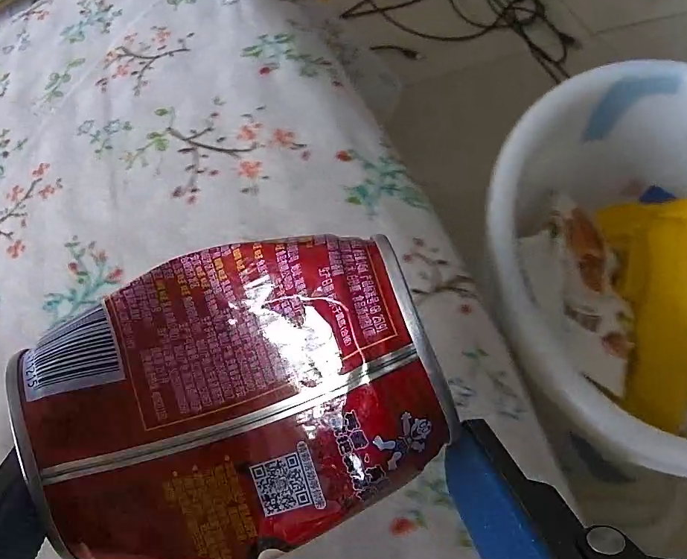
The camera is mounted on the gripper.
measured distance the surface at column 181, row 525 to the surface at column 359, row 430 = 3.6 cm
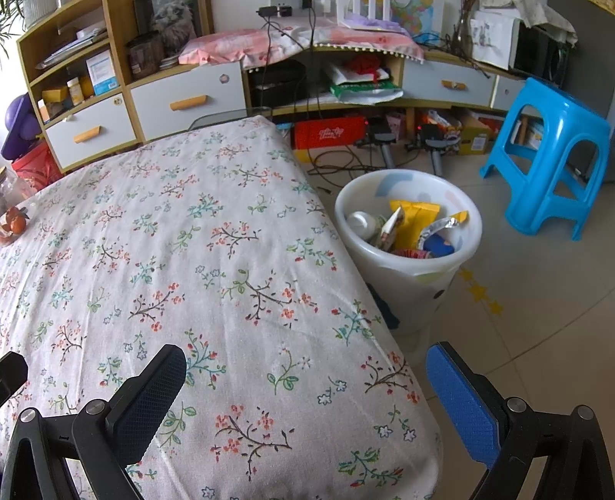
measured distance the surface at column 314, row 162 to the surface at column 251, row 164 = 57.9 cm
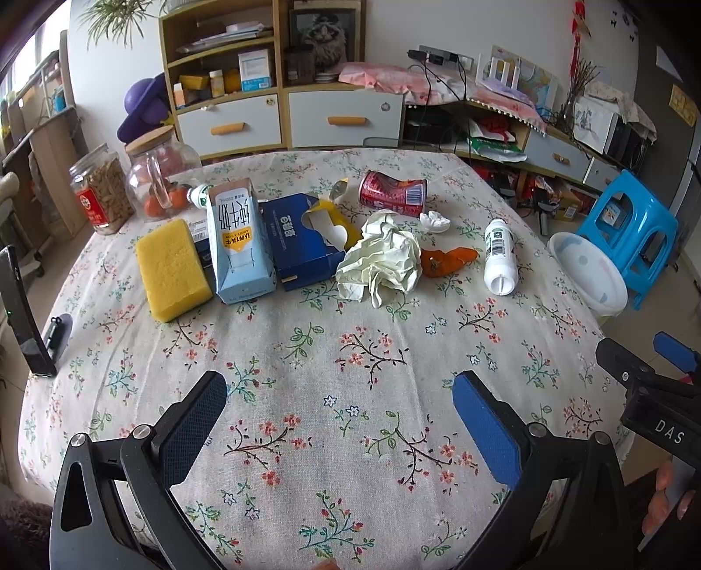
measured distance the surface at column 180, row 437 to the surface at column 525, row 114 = 124.3 cm
